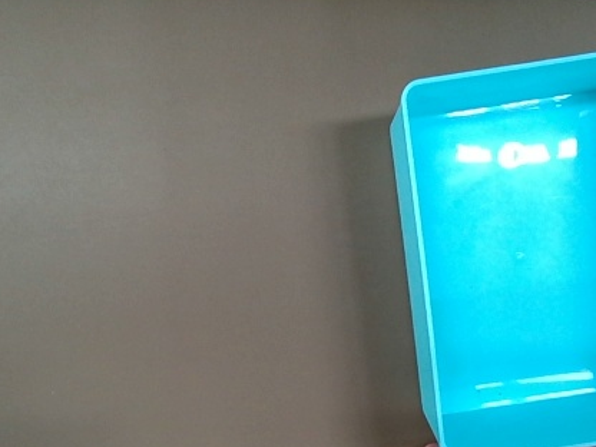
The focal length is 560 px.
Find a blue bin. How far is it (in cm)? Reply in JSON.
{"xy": [556, 176], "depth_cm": 53.4}
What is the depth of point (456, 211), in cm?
53.9
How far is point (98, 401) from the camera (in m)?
0.561
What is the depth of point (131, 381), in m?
0.559
